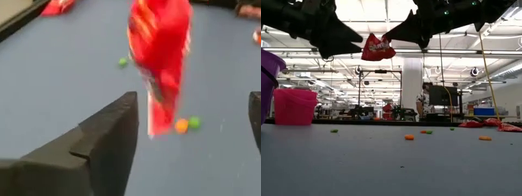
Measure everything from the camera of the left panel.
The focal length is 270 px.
1. How should the TCP move vertically in its camera image, up or down, to point straight at the red candy packet at pixel (160, 42)?
up
2. Is the red candy packet at pixel (160, 42) on the left or right of the gripper as seen in the photo?
left
3. How far away from the viewer does the red candy packet at pixel (160, 42) sit? A rough figure will do.
4 inches
